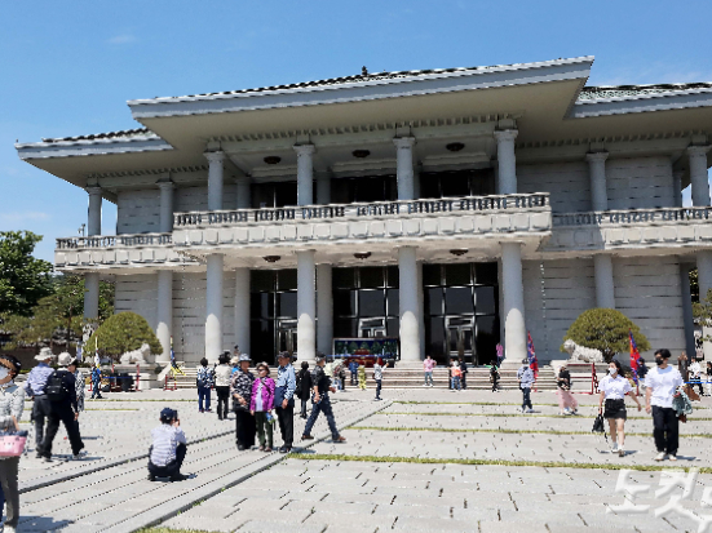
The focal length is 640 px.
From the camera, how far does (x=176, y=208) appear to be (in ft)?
134

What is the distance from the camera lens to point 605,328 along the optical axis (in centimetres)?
2736

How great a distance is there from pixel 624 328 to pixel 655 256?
9435 mm

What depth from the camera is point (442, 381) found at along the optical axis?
30.0m

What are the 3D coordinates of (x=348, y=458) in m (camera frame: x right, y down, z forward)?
(-0.14, 3.38, 11.27)

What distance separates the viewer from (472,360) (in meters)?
36.9

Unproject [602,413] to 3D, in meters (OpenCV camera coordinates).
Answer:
(4.63, 2.77, 12.10)

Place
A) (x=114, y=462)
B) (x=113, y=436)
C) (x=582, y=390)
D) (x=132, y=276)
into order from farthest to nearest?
(x=132, y=276) → (x=582, y=390) → (x=113, y=436) → (x=114, y=462)

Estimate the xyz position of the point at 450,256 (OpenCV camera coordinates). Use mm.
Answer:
(5209, -572, 35542)

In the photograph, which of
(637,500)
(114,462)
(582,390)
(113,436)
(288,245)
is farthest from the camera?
(288,245)

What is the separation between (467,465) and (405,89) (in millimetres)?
21764

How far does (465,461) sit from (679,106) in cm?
2609

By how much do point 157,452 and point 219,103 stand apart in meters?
24.4

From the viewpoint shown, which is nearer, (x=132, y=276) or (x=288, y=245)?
(x=288, y=245)

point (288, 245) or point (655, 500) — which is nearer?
point (655, 500)

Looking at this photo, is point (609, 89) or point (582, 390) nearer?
point (582, 390)

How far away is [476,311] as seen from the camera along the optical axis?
36999mm

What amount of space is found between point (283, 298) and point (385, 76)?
14437 millimetres

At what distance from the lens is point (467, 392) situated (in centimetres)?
2714

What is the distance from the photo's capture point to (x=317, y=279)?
36910mm

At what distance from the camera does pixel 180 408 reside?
2128 centimetres

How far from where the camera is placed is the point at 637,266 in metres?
35.1

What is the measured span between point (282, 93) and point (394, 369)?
1422cm
